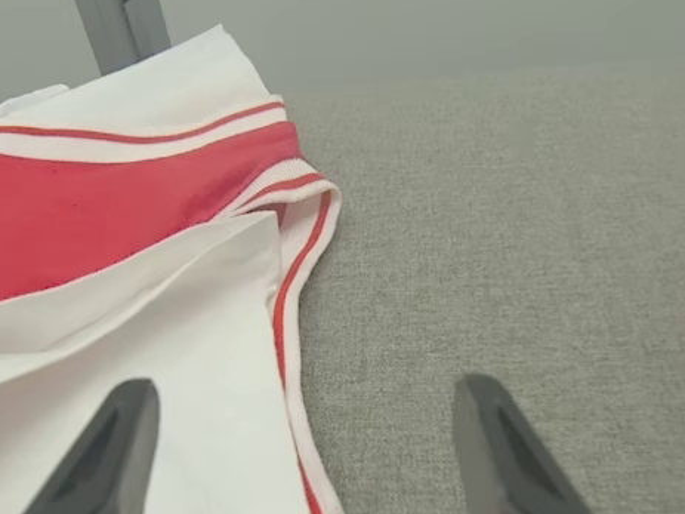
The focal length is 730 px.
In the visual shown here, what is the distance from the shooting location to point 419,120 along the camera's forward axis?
0.323 meters

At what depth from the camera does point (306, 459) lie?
158mm

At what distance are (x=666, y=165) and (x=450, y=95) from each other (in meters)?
0.107

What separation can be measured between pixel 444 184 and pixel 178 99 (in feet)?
0.384

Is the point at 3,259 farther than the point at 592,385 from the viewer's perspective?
Yes

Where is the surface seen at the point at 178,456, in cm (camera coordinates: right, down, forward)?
(-3.6, 4.4, 15.7)

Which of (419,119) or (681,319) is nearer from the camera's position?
(681,319)

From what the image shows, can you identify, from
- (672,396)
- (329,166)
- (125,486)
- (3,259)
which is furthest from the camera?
(329,166)

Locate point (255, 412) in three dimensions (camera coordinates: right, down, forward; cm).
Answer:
(-2.0, 3.6, 16.7)

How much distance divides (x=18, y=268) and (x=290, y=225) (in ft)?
0.295

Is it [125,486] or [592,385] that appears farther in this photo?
[592,385]

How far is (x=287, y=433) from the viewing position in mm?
162

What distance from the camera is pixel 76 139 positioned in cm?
29.3

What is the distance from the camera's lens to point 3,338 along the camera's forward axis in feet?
0.551

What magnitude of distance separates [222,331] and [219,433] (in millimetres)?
34

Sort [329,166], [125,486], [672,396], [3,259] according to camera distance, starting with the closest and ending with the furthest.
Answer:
[125,486] < [672,396] < [3,259] < [329,166]

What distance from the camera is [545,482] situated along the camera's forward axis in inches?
3.25

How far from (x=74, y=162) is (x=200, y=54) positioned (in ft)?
0.252

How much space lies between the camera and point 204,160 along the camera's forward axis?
27.5cm

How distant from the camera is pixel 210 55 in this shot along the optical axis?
32.1 centimetres

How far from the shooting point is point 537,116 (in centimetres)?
31.2

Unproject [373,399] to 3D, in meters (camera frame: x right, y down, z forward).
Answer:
(0.008, 0.036, 0.185)

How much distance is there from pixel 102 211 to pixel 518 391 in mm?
156
